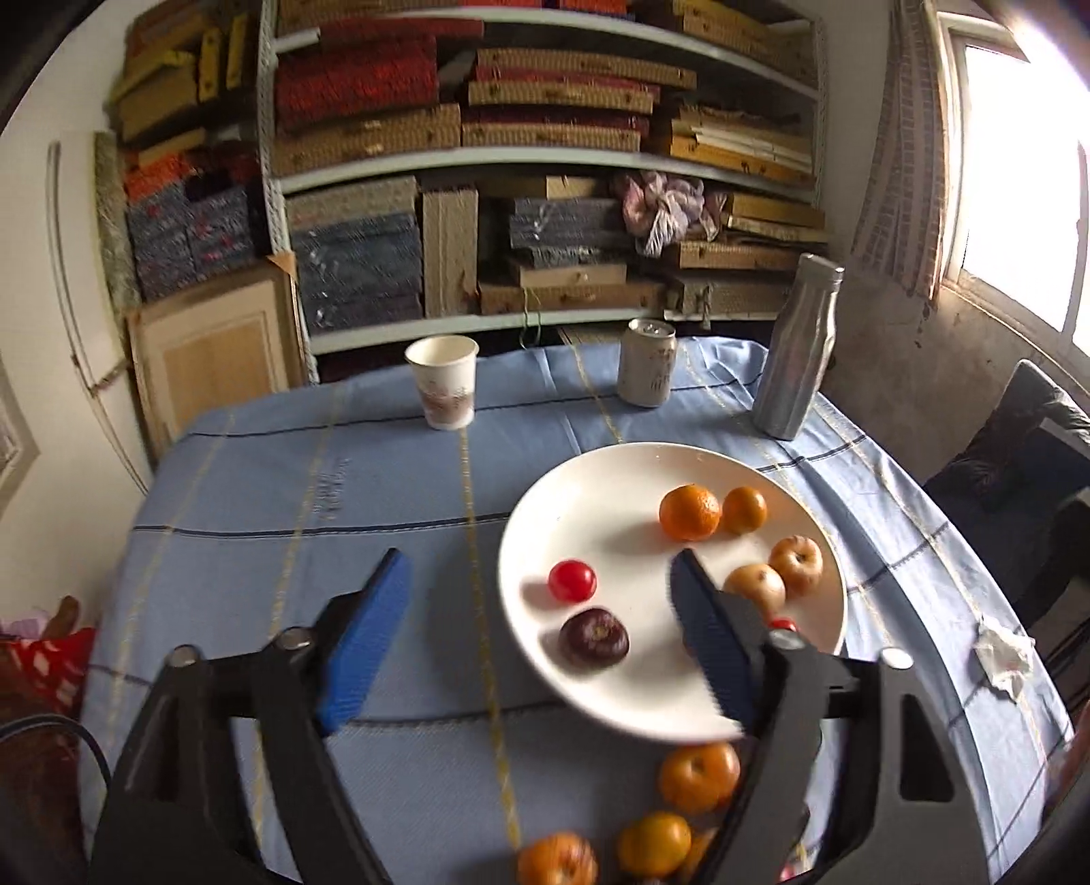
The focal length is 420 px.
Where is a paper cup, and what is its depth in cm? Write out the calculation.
Pixel: (444, 361)
Endpoints: (442, 335), (442, 429)
Apparent size = 429 - 335 = 94 px
Physical size ~ 10.1 cm
Depth = focal length * physical size / apparent size = 420 * 10.1 / 94 = 45.1 cm
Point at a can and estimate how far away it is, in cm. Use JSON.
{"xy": [648, 345], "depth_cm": 43.3}
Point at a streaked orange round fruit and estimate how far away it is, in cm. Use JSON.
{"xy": [687, 511], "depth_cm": 29.6}
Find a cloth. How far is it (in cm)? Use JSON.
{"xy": [270, 511], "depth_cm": 33.6}
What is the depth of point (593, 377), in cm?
53.0
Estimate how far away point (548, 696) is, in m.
0.225
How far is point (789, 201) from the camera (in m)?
1.177
